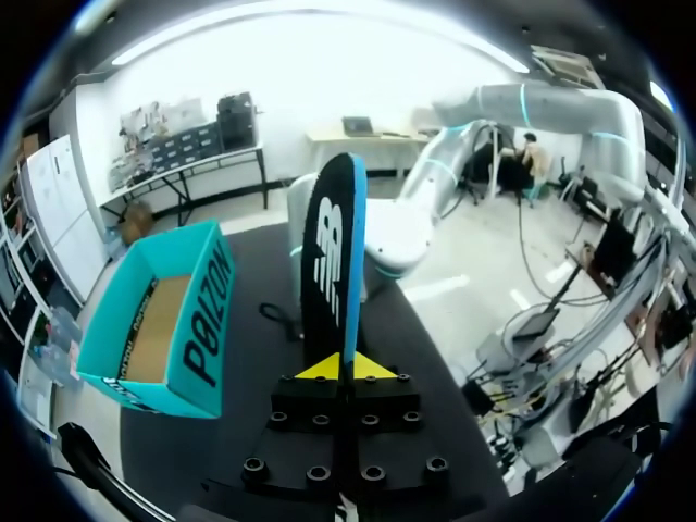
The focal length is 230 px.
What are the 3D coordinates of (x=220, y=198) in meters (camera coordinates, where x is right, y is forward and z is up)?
(-1.740, 2.647, 0.933)

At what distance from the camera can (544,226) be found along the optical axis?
2.463m

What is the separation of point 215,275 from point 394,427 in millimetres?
463

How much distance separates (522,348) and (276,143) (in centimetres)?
300.1

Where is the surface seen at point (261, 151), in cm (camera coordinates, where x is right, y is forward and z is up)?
(-97.1, 217.8, 128.3)

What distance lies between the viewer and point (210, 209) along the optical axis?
2.530 meters

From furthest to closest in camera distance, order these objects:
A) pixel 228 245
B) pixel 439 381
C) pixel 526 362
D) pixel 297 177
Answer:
pixel 297 177, pixel 526 362, pixel 228 245, pixel 439 381

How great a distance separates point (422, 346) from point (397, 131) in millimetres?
2987

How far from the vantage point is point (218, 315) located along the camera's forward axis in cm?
40.2

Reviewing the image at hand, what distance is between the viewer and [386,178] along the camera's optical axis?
311.9 centimetres

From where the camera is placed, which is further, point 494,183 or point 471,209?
point 494,183

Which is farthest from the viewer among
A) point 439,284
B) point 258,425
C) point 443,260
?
point 443,260

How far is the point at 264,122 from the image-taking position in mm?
2172

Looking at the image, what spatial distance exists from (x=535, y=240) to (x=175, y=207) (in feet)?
15.568

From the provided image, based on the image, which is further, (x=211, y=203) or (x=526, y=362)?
(x=211, y=203)

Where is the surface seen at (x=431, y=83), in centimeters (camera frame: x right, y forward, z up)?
(114.5, 229.0, 258.6)

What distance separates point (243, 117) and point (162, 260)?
80.06 inches

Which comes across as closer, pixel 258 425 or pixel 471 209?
pixel 258 425

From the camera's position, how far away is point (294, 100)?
2103 millimetres

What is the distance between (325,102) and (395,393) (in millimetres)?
2974

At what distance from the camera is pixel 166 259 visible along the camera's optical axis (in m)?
0.488

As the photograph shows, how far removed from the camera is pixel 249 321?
17.71 inches

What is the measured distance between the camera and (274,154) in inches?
98.25
